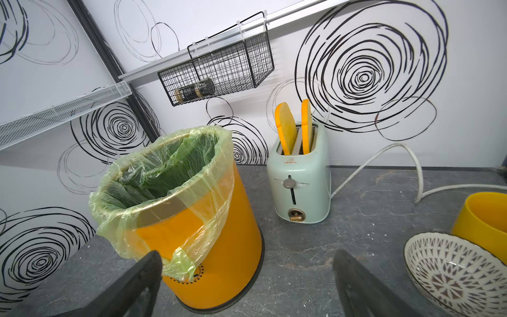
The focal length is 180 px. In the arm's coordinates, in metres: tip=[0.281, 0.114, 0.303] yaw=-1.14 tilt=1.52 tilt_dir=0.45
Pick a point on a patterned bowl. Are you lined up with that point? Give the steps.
Patterned bowl: at (458, 274)
Going straight down, the gripper lands: below the image
Error right in the image ≈ 0.261 m
Error up in the image ≈ 0.103 m
Image right, in the arm's axes = (cos(yaw), sin(yaw)) = (cos(-1.14), sin(-1.14)) = (0.418, -0.909)
Image up, in the arm's axes = (-sin(yaw), cos(yaw)) = (0.909, 0.418)
Move = error right · image right + error up · image up = 0.261 · (0.418, -0.909) + 0.103 · (0.909, 0.418) = (0.203, -0.194) m
Goal = tip + move = (0.281, 0.114) + (0.203, -0.194) = (0.484, -0.080) m
Length of the move = √(0.203² + (-0.194)²) = 0.281 m
Lined up (within 0.02 m)? 0.281 ≥ 0.02, so no
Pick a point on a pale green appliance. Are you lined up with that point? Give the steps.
Pale green appliance: at (298, 173)
Going straight down, the gripper lands: below the image
Error right in the image ≈ 0.064 m
Error up in the image ≈ 0.242 m
Image right, in the arm's axes = (cos(yaw), sin(yaw)) = (cos(-1.14), sin(-1.14)) = (0.418, -0.909)
Image up, in the arm's axes = (-sin(yaw), cos(yaw)) = (0.909, 0.418)
Move = error right · image right + error up · image up = 0.064 · (0.418, -0.909) + 0.242 · (0.909, 0.418) = (0.247, 0.043) m
Goal = tip + move = (0.281, 0.114) + (0.247, 0.043) = (0.528, 0.157) m
Length of the move = √(0.247² + 0.043²) = 0.251 m
Lined up (within 0.02 m)? 0.251 ≥ 0.02, so no
